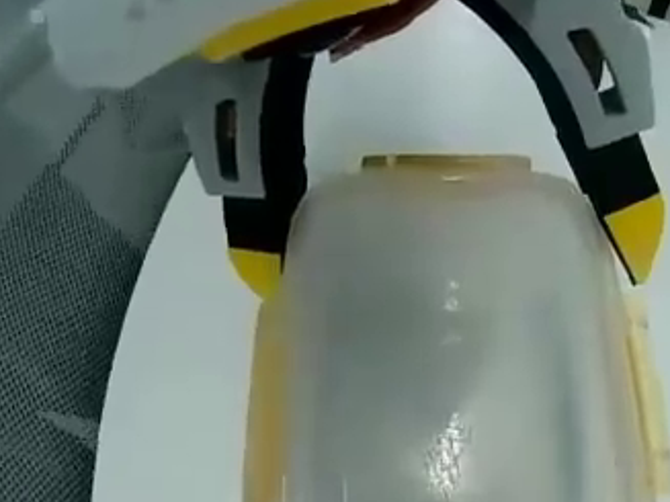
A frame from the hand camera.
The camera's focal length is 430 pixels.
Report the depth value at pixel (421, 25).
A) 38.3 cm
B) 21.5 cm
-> A)
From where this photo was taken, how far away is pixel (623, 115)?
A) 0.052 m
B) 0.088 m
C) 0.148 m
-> B)
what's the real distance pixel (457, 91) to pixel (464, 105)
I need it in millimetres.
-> 20 mm
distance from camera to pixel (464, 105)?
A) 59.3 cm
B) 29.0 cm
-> B)
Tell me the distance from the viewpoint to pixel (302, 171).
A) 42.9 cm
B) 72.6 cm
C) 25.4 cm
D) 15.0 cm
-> D)
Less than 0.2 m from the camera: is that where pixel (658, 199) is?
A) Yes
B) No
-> A)
